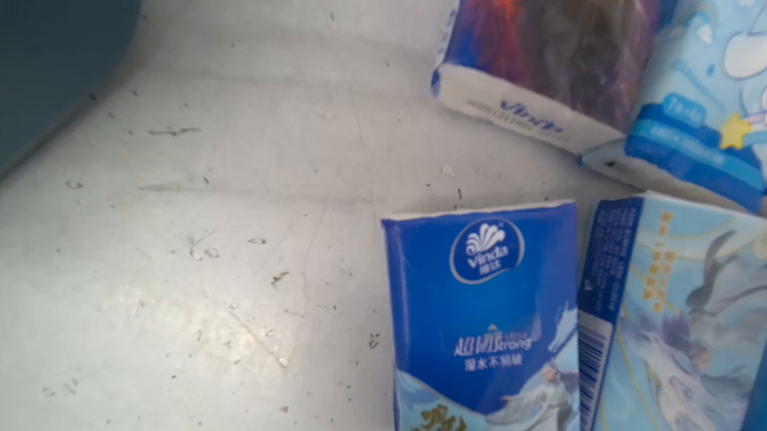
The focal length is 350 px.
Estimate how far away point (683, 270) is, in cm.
10.0
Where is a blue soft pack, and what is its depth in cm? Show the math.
Location: (481, 328)
Edges: (395, 355), (576, 342)
Size in pixels = √((576 - 395)² + (355 - 342)²) = 181 px
True size ≈ 4.8 cm
Distance = focal length × true size / size in pixels = 350 × 4.8 / 181 = 9.3 cm
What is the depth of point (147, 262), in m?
0.104
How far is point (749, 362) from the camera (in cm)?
10.7
